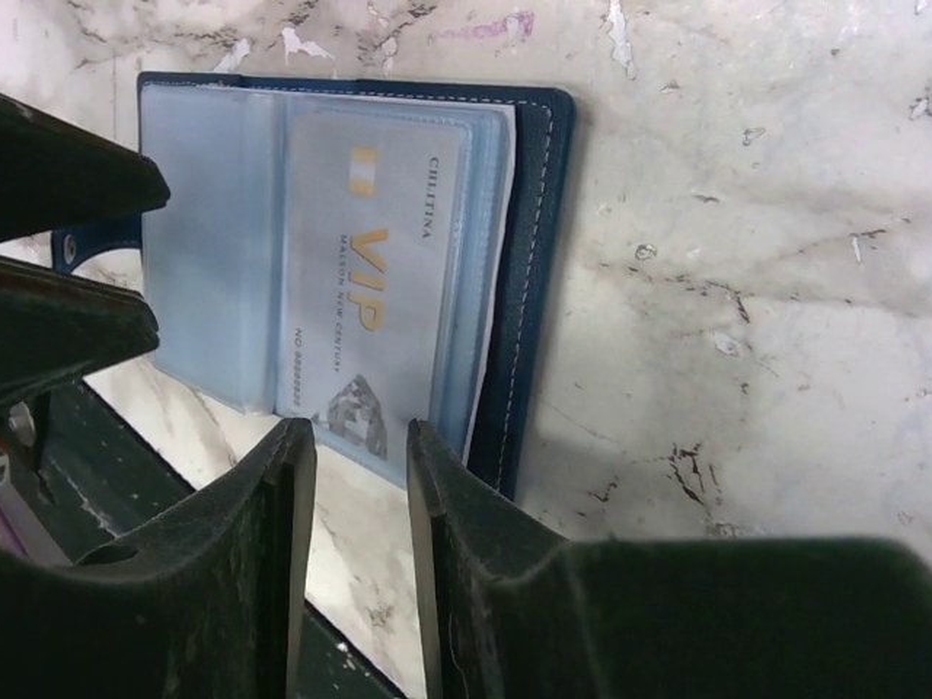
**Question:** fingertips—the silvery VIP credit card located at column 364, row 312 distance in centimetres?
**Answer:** 3.3 cm

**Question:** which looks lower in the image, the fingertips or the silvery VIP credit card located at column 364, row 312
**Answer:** the fingertips

